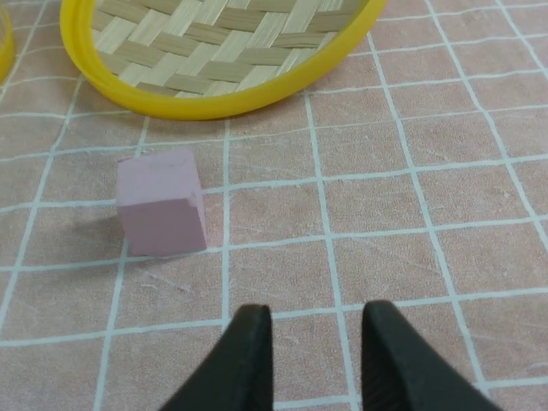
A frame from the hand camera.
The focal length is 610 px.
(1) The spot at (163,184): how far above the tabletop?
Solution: It's 3.4 cm up.
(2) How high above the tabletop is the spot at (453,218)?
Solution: Its height is 0.0 cm.
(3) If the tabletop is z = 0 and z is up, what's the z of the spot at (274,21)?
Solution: Its height is 2.3 cm.
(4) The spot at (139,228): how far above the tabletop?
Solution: Its height is 2.0 cm.
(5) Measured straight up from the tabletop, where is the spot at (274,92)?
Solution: Its height is 1.5 cm.
